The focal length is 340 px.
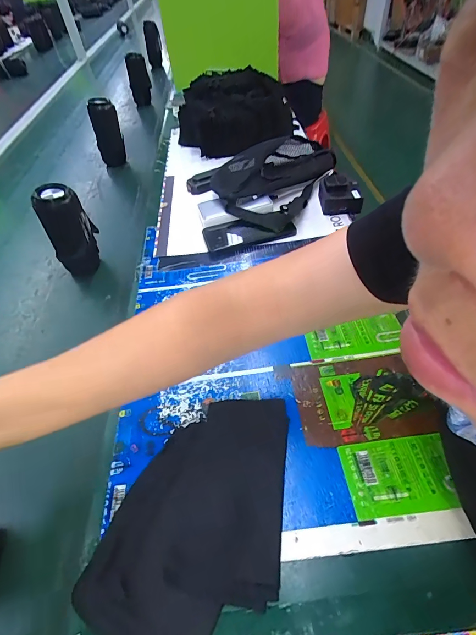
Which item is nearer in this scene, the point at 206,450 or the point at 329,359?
the point at 206,450

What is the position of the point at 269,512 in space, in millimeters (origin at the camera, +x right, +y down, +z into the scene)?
(30, 185, 318)

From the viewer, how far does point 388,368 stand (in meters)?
0.403

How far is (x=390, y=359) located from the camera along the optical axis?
40.9 cm

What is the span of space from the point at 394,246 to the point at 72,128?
3.795ft

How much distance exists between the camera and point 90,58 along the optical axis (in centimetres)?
145.4

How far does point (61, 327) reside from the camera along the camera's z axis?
0.541 meters

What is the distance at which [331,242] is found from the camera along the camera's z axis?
26.5 centimetres

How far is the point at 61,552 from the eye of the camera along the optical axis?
337 millimetres

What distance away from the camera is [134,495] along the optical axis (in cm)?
33.2

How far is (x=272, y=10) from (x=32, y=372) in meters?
1.033

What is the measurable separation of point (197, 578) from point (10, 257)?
24.45 inches

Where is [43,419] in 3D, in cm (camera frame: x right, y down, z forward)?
(-15.6, 8.1, 26.8)

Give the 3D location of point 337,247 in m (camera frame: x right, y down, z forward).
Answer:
(0.076, -0.054, 0.257)

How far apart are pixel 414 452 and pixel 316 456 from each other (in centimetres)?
9.8

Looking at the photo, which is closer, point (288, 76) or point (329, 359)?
point (329, 359)

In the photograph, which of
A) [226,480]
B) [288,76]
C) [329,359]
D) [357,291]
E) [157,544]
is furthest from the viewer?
[288,76]

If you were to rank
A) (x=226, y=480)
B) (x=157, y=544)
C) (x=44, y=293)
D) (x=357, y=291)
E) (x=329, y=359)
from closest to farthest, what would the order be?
(x=357, y=291), (x=157, y=544), (x=226, y=480), (x=329, y=359), (x=44, y=293)

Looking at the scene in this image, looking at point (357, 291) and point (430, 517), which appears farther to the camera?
point (430, 517)

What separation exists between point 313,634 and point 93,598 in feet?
0.582

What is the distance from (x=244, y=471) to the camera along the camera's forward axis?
0.343 meters

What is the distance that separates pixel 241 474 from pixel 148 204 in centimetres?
53.3

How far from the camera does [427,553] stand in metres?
0.287
